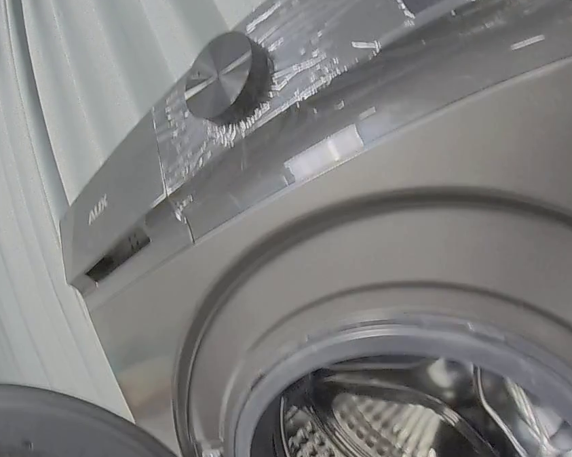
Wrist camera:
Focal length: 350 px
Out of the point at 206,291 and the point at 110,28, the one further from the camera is the point at 110,28.
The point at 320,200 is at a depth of 20.5 cm.
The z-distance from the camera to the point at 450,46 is 16.1 cm.
